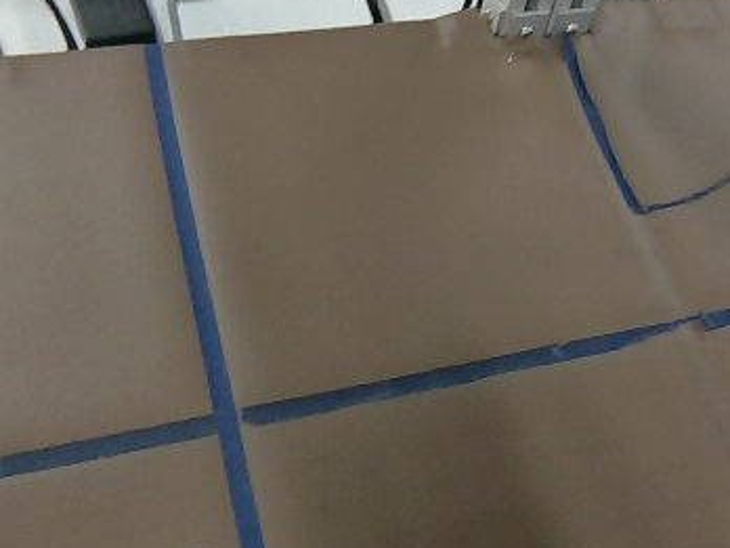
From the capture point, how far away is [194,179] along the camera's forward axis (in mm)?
481

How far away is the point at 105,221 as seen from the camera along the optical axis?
1.540 ft

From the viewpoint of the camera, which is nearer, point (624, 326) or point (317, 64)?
point (624, 326)

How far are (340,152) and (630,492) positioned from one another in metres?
0.22

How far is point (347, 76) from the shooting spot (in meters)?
0.51

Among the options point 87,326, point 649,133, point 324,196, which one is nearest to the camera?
point 87,326

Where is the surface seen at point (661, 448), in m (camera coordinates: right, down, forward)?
(0.138, 0.081, 0.448)

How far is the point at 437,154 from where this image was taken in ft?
1.63

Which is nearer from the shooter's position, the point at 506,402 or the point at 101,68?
the point at 506,402

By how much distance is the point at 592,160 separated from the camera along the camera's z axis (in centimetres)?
50.4

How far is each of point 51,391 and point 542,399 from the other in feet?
0.72

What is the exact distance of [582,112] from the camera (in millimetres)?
515

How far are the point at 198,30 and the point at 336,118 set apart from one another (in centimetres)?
10.2

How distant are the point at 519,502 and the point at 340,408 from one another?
0.09 meters

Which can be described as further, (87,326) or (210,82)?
(210,82)

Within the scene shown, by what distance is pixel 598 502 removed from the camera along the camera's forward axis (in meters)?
0.44

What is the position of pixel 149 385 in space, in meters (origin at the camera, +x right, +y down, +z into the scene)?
(-0.094, 0.049, 0.441)

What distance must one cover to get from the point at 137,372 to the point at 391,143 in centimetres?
16.7

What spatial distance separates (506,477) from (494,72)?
217mm

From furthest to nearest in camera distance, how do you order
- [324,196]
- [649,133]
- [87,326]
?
[649,133], [324,196], [87,326]

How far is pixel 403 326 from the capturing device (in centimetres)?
46.1

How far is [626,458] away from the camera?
0.45 meters

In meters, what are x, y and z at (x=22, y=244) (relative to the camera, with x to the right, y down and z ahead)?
(-0.157, -0.014, 0.462)
